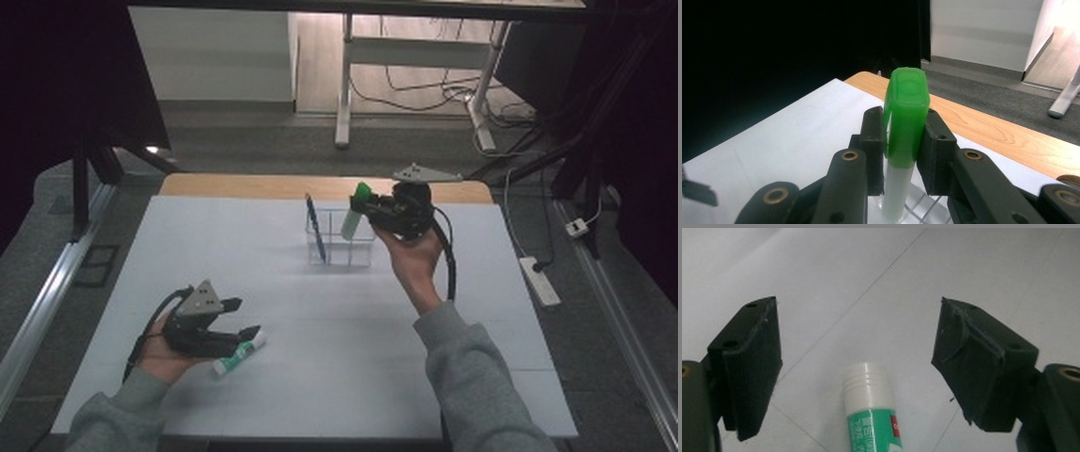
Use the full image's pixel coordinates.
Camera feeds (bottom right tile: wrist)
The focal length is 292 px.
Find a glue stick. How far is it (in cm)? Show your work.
Position in the image: (875, 439)
Edge pixels: (850, 440), (898, 433)
Apparent size = √((898 - 850)² + (440 - 433)²) = 49 px
Real size ≈ 2.3 cm
Distance from the camera = focal length · real size / apparent size = 292 · 2.3 / 49 = 13.7 cm
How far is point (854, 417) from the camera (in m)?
0.143
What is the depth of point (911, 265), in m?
0.223
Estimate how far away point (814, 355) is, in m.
0.183
